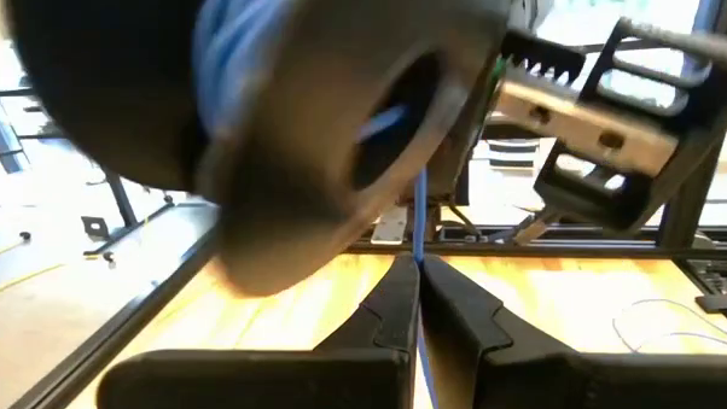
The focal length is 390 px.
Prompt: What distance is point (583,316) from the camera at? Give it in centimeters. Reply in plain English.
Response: The distance between the lens and point (583,316) is 43.8 centimeters.

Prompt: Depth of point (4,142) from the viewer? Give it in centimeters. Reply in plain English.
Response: The z-distance from the camera to point (4,142) is 353.6 centimeters.

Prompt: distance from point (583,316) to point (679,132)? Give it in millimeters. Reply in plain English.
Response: Point (679,132) lies at a distance from point (583,316) of about 402 millimeters.

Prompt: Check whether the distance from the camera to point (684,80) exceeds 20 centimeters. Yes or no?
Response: no

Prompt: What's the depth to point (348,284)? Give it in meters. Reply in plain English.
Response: From the viewpoint of this photo, point (348,284) is 0.541 meters away.

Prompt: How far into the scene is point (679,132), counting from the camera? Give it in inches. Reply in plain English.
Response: Looking through the camera, point (679,132) is about 4.1 inches away.

